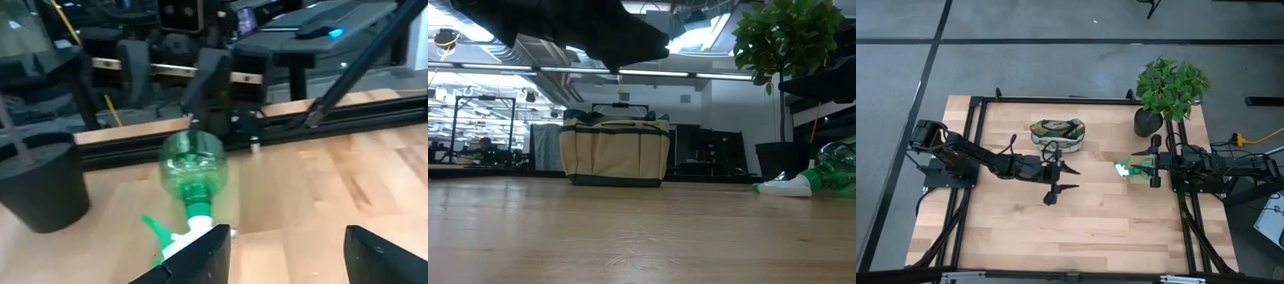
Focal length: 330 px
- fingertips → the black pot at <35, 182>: 37.8 centimetres
